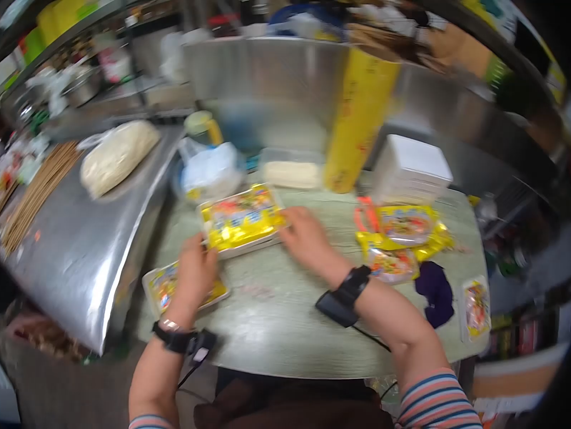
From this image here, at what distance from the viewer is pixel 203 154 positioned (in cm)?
45.4

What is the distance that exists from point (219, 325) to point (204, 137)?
1.424 ft

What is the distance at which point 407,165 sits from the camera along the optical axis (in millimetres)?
428

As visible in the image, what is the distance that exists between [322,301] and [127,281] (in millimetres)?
364

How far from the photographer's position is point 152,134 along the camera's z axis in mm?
452

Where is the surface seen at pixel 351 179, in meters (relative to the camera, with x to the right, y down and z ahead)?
(0.165, -0.086, 0.526)

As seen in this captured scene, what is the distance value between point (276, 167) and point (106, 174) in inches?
16.90

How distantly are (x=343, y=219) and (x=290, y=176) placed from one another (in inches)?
6.93

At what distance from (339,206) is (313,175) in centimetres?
10.5

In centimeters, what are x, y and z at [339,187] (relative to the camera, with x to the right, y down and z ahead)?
(13.9, -6.7, 54.7)

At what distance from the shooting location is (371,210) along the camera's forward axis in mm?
530

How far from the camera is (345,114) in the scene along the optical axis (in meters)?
0.379

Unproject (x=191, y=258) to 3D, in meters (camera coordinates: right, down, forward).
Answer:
(-0.153, 0.072, 0.331)

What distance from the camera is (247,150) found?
579 millimetres

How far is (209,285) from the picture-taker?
0.326 meters

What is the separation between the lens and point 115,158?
38.1 centimetres

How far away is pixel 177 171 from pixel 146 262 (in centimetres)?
23.4

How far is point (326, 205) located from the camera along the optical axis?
1.823ft
